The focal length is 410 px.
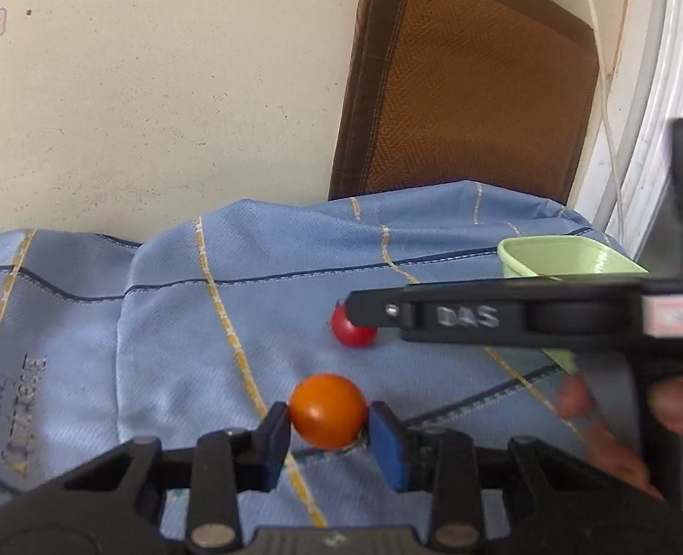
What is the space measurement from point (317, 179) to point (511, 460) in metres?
0.344

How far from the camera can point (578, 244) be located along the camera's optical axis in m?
0.347

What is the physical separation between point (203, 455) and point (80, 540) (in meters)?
0.037

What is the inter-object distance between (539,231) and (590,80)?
0.242m

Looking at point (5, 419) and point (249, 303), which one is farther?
point (249, 303)

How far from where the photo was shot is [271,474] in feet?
0.309

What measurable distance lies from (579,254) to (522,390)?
0.636ft

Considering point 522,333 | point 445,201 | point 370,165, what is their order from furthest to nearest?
point 445,201 → point 370,165 → point 522,333

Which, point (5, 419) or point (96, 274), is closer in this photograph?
point (5, 419)

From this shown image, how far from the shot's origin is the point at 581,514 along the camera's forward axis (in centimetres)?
5.5

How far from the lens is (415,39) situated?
12.74 inches

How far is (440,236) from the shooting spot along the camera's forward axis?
375 mm

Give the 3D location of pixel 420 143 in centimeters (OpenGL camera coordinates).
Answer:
(7.8, 13.3, -39.0)

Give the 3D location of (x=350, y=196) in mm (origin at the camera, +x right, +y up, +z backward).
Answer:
(9, 78, -393)

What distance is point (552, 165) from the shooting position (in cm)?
49.0

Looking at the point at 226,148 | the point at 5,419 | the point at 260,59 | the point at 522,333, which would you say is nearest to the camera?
the point at 522,333

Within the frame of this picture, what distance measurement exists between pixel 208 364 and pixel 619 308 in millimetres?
189

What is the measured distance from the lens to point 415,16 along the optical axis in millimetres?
308

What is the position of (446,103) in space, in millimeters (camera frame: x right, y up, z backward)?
(104, 175, -378)

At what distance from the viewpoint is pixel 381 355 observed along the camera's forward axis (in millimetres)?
238

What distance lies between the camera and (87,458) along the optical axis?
0.465ft

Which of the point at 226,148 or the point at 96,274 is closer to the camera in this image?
the point at 96,274

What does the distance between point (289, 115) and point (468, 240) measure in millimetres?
204
